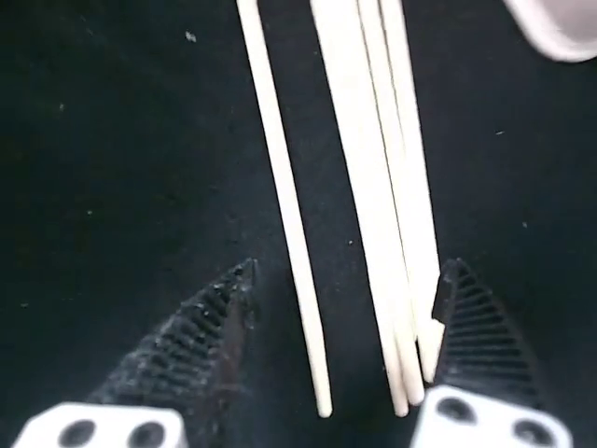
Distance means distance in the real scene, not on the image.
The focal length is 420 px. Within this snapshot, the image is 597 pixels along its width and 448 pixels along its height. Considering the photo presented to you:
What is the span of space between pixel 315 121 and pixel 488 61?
0.203ft

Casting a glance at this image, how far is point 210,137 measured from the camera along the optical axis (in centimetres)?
13.7

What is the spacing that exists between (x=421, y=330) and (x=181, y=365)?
0.280ft

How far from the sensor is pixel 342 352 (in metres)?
0.14

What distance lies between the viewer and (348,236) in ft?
0.46

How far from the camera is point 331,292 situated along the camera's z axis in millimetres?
141

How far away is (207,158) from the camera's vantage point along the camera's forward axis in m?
0.14

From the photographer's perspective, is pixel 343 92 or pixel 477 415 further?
pixel 343 92

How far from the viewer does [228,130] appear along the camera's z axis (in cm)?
13.7

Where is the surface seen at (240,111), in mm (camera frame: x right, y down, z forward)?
(-17, -35, 138)

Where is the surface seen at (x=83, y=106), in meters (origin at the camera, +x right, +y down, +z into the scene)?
(-0.066, -0.035, 0.135)

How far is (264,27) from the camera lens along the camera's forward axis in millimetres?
138

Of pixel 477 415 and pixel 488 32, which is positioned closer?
pixel 477 415

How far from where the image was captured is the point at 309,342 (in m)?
0.14

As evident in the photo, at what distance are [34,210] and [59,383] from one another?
2.20 inches

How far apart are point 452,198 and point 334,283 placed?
49 mm

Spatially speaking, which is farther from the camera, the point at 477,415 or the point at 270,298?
the point at 270,298

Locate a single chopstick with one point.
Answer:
(284, 209)
